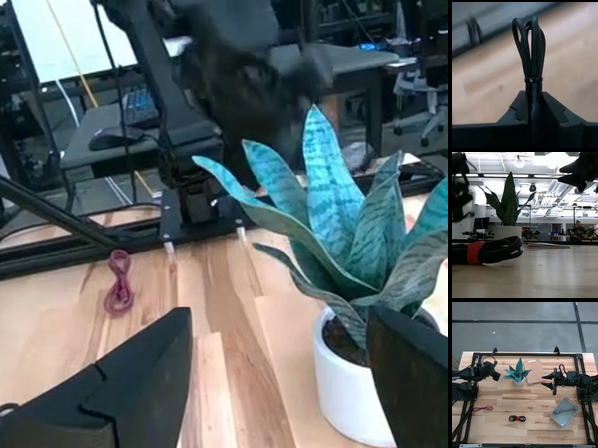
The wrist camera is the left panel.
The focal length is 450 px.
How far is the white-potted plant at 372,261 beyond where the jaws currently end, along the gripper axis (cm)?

15.9 cm ahead.

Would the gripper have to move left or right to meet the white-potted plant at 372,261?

That's right.

